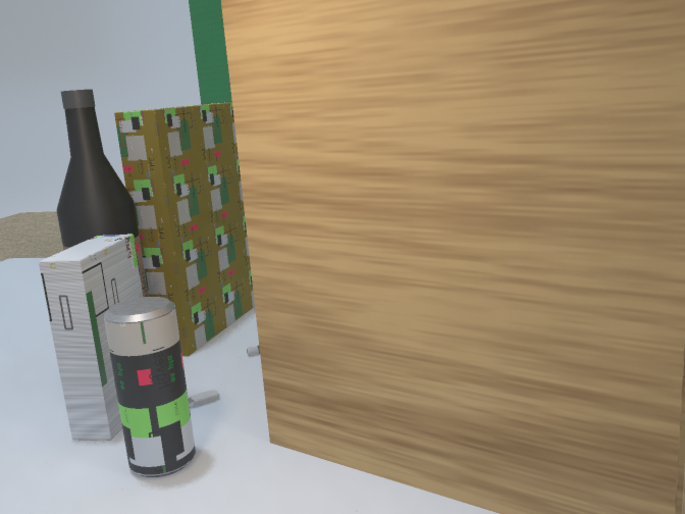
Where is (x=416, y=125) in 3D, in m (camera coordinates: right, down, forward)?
(0.046, -0.081, 0.412)

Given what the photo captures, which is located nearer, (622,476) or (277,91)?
(622,476)

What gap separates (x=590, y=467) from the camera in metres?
0.402

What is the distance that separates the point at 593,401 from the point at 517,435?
57 millimetres

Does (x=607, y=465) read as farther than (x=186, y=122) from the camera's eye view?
No

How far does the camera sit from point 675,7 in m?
0.320

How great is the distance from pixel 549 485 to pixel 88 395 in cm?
38.3

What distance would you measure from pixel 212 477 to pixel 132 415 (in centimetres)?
7.8

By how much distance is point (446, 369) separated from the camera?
17.42 inches

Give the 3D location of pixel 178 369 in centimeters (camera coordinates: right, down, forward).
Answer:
(-12.7, 8.7, 51.4)

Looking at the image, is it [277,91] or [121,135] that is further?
[121,135]

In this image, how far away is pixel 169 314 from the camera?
50.1cm

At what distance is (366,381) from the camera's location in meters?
0.484

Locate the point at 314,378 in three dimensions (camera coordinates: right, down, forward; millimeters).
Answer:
(-22, 94, 512)

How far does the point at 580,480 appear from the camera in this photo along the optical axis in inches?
16.07

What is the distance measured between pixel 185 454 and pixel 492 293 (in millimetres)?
279

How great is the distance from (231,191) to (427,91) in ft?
1.614

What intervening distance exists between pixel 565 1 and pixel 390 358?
25.0cm

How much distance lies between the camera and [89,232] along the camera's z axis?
2.141 feet

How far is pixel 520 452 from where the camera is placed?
16.80 inches

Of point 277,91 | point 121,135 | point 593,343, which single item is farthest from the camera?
point 121,135

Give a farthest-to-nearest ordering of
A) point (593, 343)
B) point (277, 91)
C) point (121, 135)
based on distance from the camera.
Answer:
point (121, 135), point (277, 91), point (593, 343)

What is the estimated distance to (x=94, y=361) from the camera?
1.848 feet
